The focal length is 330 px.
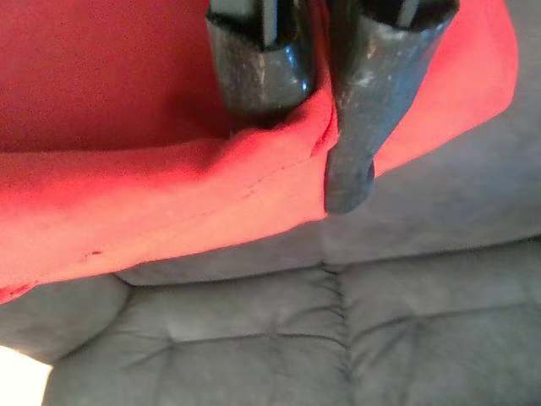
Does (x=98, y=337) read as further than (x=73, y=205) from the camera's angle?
Yes

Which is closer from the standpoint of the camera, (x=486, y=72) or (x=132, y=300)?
(x=486, y=72)

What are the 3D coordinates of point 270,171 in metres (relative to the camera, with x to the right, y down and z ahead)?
(0.000, -0.007, 0.061)

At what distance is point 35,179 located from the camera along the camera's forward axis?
60mm

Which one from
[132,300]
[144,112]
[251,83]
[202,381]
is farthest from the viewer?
[132,300]

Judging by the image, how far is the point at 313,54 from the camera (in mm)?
56

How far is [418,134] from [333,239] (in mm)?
577

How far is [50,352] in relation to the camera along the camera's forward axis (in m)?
0.808

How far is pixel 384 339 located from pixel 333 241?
23.5cm

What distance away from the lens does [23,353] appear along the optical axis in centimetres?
80.2

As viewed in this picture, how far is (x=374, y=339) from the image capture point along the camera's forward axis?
69.6 centimetres

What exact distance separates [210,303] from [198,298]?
0.035 m

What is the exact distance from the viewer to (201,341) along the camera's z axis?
75.5 cm

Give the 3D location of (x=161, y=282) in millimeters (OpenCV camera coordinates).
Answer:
(-266, 181, 795)

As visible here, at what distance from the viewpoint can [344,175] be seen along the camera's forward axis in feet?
0.246

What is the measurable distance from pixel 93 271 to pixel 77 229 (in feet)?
0.150

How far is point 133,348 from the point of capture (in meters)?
0.781

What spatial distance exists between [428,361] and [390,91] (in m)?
0.738

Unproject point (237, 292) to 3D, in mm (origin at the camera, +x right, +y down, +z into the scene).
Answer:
(-79, 195, 764)

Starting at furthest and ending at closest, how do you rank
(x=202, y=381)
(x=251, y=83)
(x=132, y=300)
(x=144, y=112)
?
(x=132, y=300) → (x=202, y=381) → (x=144, y=112) → (x=251, y=83)

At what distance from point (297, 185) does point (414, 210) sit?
53.3cm

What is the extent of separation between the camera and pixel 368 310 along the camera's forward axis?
28.21 inches

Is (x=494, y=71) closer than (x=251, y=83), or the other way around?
(x=251, y=83)
